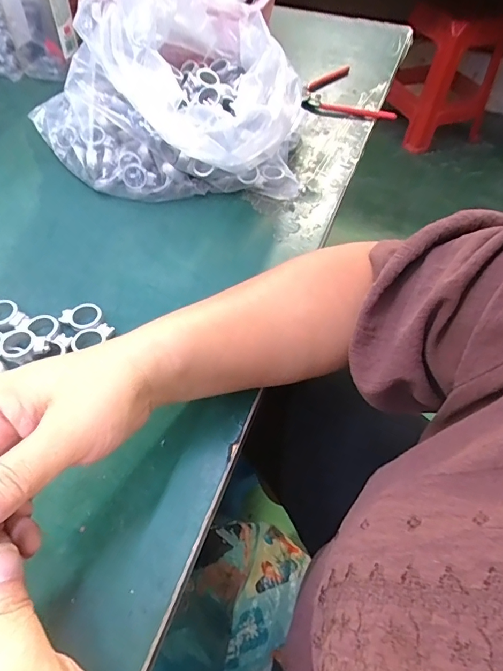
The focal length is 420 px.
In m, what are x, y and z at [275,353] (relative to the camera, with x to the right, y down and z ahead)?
(0.016, 0.012, 0.270)

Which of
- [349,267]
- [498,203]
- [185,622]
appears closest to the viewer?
[349,267]

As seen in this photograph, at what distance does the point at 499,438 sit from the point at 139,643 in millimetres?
207

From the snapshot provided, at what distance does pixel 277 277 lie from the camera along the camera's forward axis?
0.937 ft

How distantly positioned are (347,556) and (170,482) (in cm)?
11.4

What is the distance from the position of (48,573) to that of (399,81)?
76.29 inches

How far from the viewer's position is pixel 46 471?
17.8 centimetres

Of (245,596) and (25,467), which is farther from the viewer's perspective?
(245,596)

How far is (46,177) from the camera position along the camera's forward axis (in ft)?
1.49

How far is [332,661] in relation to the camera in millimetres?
203

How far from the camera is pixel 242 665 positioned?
644mm

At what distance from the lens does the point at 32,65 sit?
593mm

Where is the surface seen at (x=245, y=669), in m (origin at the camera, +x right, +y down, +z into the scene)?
(-0.009, 0.515, 0.645)

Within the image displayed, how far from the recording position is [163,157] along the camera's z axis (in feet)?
1.37

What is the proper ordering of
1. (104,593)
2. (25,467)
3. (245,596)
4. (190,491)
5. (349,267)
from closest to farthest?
1. (25,467)
2. (104,593)
3. (190,491)
4. (349,267)
5. (245,596)

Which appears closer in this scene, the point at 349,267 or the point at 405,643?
the point at 405,643

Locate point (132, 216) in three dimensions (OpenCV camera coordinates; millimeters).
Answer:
(-120, -120, 423)

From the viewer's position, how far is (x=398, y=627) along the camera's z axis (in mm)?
189

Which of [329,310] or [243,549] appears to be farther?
[243,549]

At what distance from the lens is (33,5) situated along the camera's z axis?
0.57m

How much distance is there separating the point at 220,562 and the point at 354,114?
0.61m

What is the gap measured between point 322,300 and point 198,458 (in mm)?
134

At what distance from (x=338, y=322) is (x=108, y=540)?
0.20 m
